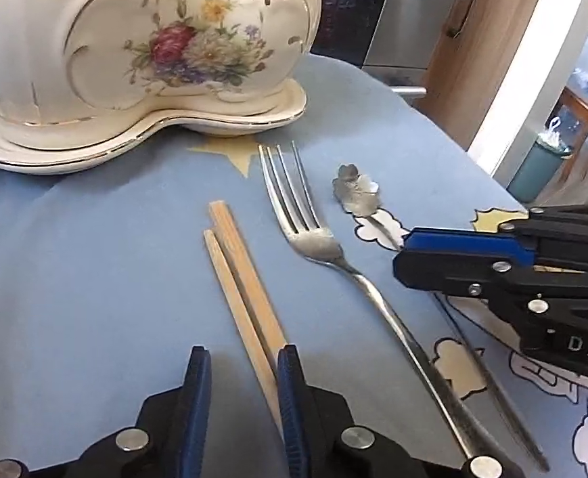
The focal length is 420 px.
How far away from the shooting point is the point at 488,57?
2.948ft

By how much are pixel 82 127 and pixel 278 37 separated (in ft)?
0.304

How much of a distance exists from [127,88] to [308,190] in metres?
0.099

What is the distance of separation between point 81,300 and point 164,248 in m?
0.039

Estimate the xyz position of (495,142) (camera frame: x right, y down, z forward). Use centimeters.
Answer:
(60.3, -28.7, 111.1)

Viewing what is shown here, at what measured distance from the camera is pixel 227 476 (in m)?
0.101

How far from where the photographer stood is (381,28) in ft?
2.000

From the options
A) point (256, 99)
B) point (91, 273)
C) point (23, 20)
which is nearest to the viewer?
point (23, 20)

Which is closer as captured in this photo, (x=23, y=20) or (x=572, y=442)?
(x=23, y=20)

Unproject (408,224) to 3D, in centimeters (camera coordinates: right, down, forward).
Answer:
(6.0, -0.8, 21.1)

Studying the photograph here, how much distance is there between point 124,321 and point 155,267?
0.026m

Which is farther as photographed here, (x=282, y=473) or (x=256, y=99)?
(x=256, y=99)

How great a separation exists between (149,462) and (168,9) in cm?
14.9

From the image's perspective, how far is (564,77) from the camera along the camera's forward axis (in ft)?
3.337

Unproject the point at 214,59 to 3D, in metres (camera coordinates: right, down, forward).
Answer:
(-0.033, -0.078, 0.167)

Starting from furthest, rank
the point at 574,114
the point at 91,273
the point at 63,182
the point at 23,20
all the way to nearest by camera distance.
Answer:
the point at 574,114
the point at 63,182
the point at 91,273
the point at 23,20

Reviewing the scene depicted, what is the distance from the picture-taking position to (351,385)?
0.134m

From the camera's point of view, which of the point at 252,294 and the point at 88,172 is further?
the point at 88,172

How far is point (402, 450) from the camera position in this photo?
0.235 ft

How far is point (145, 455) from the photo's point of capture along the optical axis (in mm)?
66

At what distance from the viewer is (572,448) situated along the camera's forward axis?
0.450 ft

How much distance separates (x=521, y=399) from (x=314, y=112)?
0.686 feet

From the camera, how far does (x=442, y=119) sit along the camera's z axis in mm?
964
